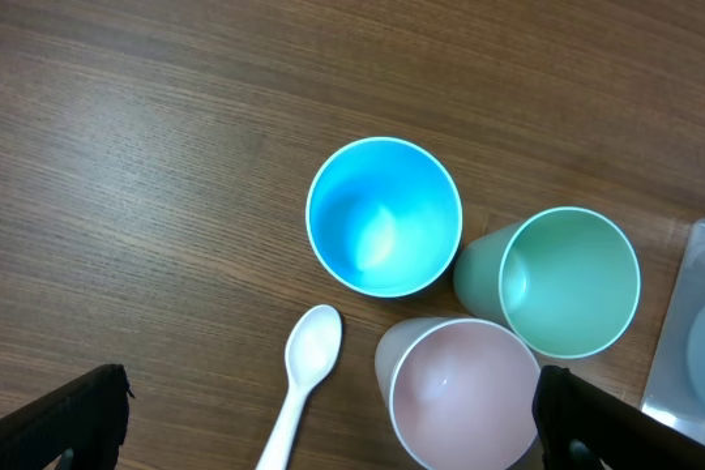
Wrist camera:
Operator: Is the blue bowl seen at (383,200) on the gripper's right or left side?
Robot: Right, no doubt.
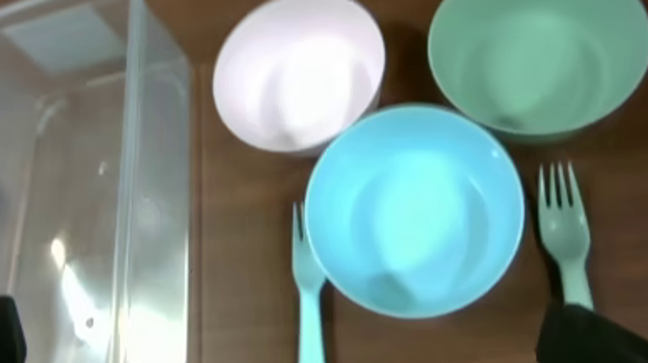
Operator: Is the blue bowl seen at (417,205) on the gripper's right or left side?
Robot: Right, no doubt.
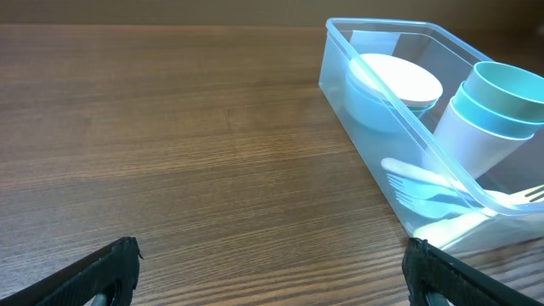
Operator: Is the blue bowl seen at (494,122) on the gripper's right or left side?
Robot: Right, no doubt.
